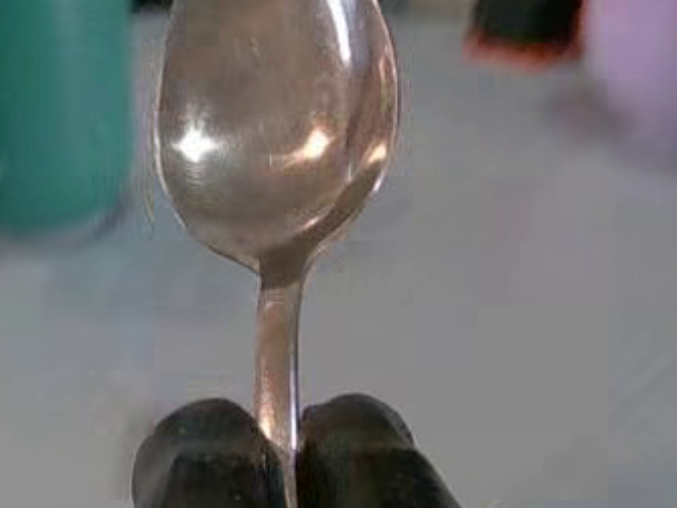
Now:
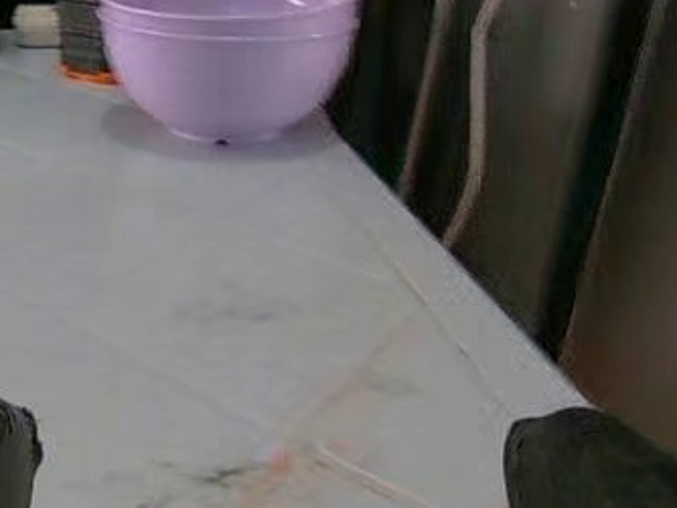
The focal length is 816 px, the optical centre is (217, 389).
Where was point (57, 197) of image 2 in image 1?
[543, 217]
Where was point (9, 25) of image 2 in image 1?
out of view
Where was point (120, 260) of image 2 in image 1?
[676, 327]
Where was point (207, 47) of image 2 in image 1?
out of view
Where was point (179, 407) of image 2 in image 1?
out of view
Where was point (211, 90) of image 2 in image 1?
out of view
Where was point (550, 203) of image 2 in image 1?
out of view
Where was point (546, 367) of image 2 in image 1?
out of view
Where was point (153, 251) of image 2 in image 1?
out of view
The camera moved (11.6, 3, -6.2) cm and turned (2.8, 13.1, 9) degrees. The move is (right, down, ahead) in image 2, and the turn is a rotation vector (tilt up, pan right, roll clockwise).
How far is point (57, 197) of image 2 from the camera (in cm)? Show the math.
Same point in image 1: (543, 217)
Lens distortion: small
Without the rotation = (543, 217) rotated by (-2.8, -13.1, -9) degrees = (315, 235)
Disparity in x = 315 - 57 = 258 px
Pixels from centre = 315 - 217 = 98 px
Depth = (focal length * move right - pixels from centre * move ahead) / disparity = (816 * 11.6 - 98 * (-6.2)) / 258 = (9465.6 - (-607.6)) / 258 = 10073.2 / 258 = 39.0 cm
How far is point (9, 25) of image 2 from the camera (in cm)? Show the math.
Same point in image 1: out of view, so can't triangulate
Depth by eye: about 73.4 cm
